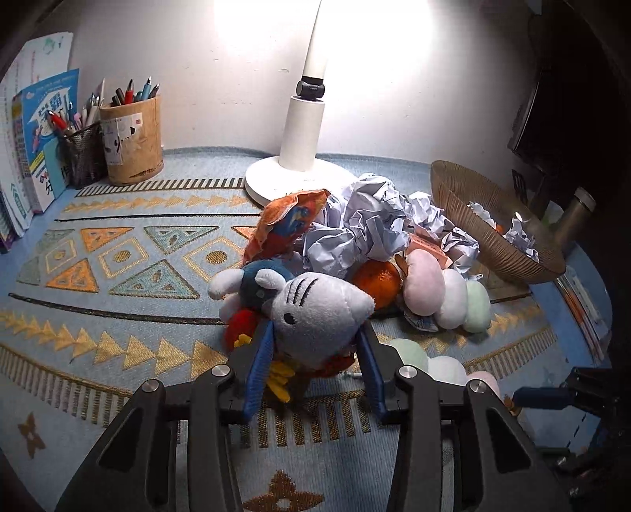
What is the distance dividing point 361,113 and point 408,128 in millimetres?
95

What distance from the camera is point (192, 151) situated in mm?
333

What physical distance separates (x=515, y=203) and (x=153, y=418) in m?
0.544

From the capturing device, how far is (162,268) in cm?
18.1

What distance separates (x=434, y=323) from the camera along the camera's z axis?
17.7cm

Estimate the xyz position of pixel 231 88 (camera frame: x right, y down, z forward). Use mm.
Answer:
(-121, -259, 276)

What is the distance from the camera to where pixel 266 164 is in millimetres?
311

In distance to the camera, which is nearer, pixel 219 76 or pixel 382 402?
pixel 382 402

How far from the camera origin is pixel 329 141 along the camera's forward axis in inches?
14.37

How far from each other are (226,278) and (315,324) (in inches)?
2.17

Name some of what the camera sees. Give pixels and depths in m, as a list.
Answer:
- orange fruit (377, 282): 0.173 m
- grey shark plush (316, 315): 0.106 m
- orange snack bag (288, 225): 0.156 m
- pink-white-green dango plush (449, 294): 0.174 m

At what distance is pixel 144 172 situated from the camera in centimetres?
26.5

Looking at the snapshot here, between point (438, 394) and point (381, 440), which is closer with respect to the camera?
point (438, 394)

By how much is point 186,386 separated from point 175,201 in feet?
0.793

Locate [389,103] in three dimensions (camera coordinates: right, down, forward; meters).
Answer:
(0.127, -0.264, 0.324)

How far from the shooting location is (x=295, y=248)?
0.175m

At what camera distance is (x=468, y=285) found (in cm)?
19.3
